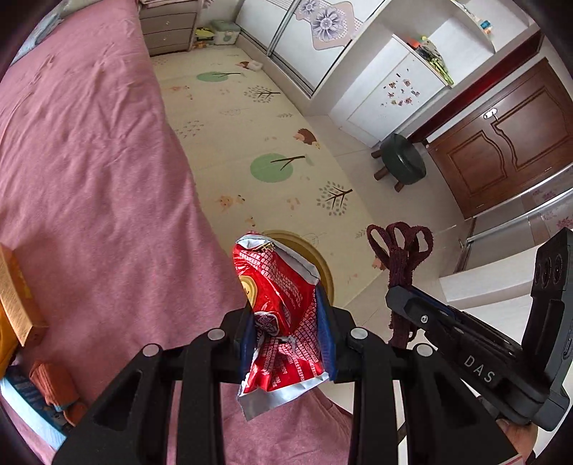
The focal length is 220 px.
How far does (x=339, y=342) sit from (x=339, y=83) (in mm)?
1343

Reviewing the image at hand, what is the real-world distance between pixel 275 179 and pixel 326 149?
415mm

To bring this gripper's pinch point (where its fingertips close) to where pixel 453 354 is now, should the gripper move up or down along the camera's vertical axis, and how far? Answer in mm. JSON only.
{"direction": "down", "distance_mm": 24}

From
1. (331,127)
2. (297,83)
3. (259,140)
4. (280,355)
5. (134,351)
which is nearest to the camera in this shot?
(280,355)

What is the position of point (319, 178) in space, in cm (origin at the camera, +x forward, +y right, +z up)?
(104.9, 16.0, 30.0)

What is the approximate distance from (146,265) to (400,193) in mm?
1519

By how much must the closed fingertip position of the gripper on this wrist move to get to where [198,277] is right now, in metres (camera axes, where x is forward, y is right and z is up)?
(0.082, -0.091, -0.005)

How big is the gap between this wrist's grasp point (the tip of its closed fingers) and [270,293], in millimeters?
37

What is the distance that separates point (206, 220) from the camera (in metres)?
0.25

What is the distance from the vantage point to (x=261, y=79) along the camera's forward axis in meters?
1.16

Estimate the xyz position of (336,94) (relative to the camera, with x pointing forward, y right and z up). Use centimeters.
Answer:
(110.0, 29.8, 87.8)

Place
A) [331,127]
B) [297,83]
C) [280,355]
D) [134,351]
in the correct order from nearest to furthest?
[280,355] < [134,351] < [297,83] < [331,127]

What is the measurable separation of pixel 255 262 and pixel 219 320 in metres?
0.14

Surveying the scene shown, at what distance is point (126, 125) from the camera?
8.88 inches

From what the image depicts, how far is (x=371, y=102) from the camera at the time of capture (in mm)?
1043

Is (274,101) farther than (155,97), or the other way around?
(274,101)

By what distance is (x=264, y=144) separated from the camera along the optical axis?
0.98 m

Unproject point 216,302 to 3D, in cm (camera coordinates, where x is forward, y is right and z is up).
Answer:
(21.1, -7.2, -6.5)

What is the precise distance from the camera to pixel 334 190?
1064 millimetres

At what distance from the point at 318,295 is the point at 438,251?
66.96 inches

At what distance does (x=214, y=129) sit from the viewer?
2.934 feet

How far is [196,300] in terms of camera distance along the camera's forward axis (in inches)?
8.00

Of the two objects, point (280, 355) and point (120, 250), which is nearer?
point (280, 355)

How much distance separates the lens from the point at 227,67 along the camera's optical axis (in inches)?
42.96

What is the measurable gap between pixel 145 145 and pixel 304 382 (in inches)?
12.34

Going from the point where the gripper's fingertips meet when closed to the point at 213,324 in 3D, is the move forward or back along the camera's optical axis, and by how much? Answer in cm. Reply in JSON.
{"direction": "forward", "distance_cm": 7.1}

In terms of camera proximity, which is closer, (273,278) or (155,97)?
(273,278)
